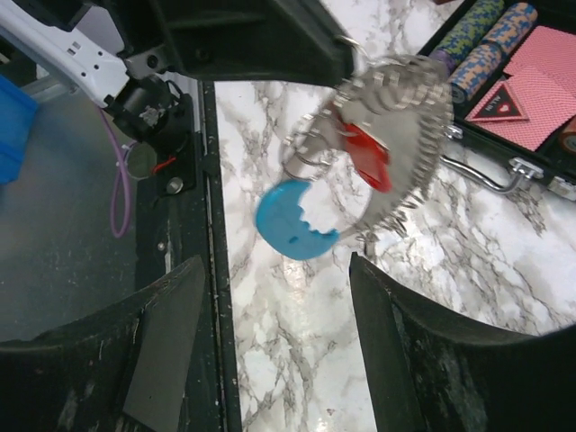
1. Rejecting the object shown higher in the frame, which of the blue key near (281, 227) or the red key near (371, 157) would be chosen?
the blue key
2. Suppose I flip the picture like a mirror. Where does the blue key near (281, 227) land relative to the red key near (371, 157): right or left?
right
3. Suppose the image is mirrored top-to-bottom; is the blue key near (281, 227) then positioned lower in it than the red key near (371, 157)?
no
